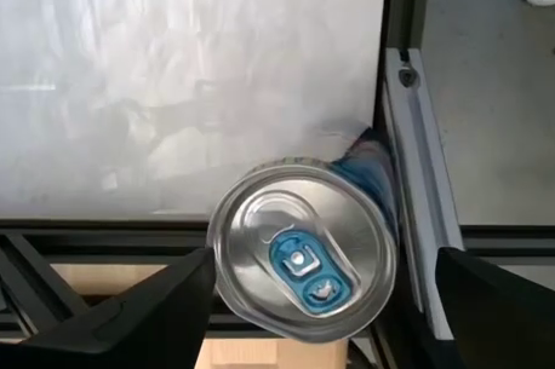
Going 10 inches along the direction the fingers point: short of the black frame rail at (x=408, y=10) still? no
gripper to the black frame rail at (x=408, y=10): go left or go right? right
